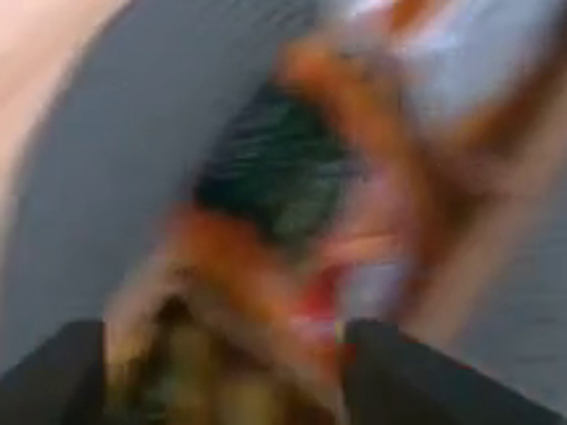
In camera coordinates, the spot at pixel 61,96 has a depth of 28.9 cm.
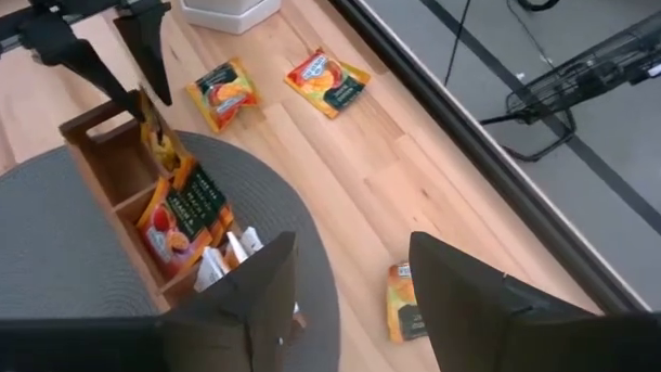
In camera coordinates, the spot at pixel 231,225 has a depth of 25.7 cm.
